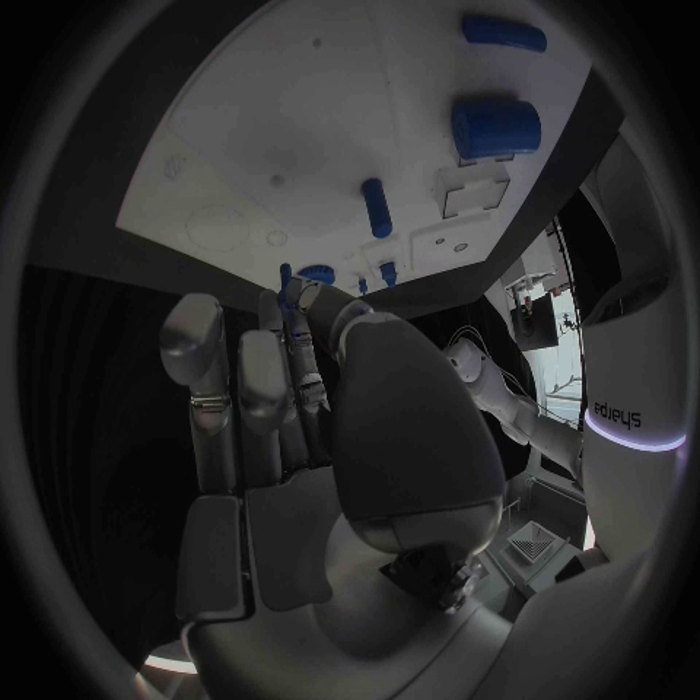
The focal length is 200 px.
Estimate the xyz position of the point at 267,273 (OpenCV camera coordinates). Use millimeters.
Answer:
(-105, -83, 249)

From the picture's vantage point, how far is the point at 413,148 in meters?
0.117

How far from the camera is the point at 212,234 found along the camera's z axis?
152 mm

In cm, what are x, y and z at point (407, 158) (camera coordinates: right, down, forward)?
(5.1, -12.3, 12.6)

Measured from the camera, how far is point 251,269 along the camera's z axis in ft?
0.749

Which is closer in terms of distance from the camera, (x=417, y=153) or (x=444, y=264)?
(x=417, y=153)

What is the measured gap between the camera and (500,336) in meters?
1.277

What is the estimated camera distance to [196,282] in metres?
0.212

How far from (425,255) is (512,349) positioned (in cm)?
155.0

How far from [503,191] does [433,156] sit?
0.081 meters

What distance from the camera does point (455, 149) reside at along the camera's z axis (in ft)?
0.385

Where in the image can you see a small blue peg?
[286, 273]

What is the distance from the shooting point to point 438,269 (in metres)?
0.344

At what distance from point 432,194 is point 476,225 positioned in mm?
92

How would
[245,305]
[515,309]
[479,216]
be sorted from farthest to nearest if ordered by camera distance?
[515,309] > [245,305] > [479,216]

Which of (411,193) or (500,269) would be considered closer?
(411,193)

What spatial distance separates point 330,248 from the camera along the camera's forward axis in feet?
0.747

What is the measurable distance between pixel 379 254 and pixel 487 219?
0.156 metres
